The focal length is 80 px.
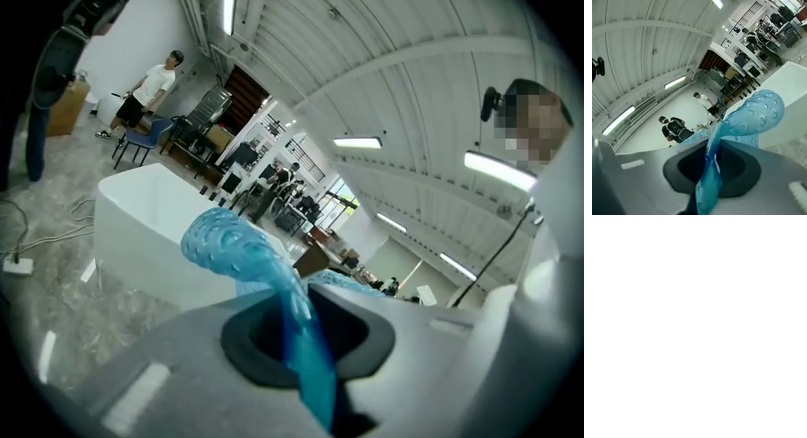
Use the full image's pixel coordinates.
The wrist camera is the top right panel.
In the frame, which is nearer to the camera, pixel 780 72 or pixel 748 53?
pixel 780 72

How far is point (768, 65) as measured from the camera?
206.6cm

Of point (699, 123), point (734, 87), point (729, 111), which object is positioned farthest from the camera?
point (699, 123)

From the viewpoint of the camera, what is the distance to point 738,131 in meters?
0.095

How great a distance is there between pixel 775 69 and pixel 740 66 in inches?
68.99

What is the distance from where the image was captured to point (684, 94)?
480.1cm

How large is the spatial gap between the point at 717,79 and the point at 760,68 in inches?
92.08

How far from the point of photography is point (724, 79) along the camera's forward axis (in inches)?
149.79

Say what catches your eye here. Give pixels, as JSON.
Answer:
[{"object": "blue mat", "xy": [709, 177]}]

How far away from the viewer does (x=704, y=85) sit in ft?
18.915

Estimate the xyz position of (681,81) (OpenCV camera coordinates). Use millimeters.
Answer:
(-1073, -1462, 4311)

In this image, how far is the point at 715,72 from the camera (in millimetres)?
3895

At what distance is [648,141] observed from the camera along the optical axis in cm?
289.6

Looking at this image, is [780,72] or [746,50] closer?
[780,72]

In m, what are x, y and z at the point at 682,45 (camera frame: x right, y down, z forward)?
(-0.658, -2.095, 2.192)

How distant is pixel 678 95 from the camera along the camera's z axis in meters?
4.513

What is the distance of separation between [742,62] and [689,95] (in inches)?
140.45

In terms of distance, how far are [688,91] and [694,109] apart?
1352 mm
